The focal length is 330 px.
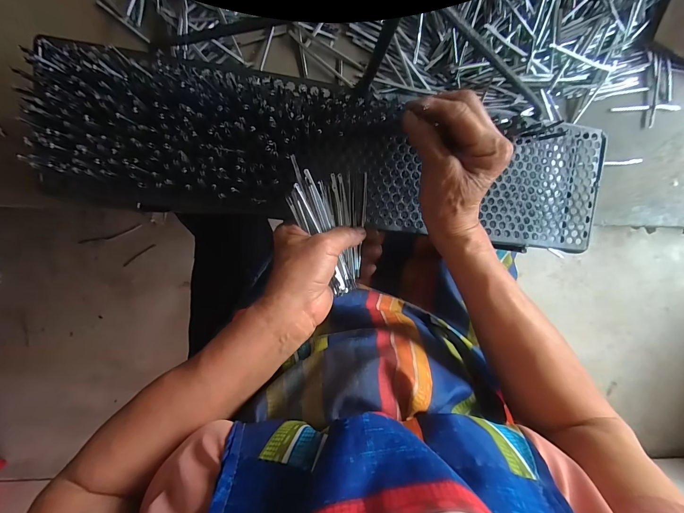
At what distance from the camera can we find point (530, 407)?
28.9 cm

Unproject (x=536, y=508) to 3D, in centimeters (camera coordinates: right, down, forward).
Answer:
(10.4, 13.4, 17.4)

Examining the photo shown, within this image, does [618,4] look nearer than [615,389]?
Yes

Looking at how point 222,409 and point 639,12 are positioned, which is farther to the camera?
point 639,12

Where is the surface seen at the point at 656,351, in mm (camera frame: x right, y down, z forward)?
(1066, 321, 1110)

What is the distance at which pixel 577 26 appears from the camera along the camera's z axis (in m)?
0.426

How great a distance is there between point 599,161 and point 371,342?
0.349 metres

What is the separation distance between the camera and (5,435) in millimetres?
866

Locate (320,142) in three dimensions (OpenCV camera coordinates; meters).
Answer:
(-0.023, -0.119, 0.344)

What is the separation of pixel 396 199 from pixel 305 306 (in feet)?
0.565

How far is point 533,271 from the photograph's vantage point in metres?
1.051

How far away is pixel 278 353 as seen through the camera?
275mm

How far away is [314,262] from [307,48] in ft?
1.000

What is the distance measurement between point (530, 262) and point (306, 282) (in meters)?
1.003

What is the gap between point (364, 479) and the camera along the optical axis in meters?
0.157

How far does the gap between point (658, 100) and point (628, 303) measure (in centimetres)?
87.7

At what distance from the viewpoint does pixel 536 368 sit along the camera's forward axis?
0.933 feet

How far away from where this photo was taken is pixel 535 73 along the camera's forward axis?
43.2 centimetres

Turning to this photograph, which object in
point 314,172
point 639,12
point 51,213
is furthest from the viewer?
point 51,213

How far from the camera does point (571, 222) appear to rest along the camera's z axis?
1.297 feet

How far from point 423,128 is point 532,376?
232 mm

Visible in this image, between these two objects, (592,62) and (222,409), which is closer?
(222,409)

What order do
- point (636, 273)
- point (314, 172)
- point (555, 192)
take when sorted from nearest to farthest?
1. point (314, 172)
2. point (555, 192)
3. point (636, 273)
